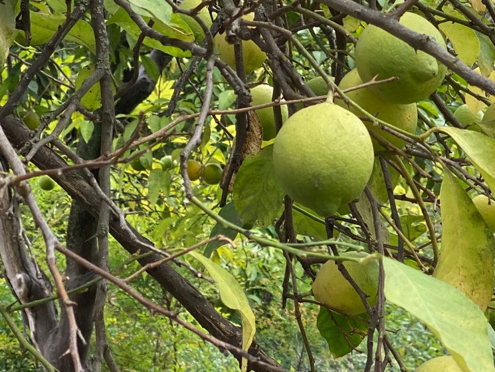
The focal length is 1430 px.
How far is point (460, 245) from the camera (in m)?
0.904
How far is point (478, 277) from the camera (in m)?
0.909
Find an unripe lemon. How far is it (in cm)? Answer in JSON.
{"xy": [323, 157], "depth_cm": 87.3}
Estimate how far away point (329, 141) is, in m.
0.873
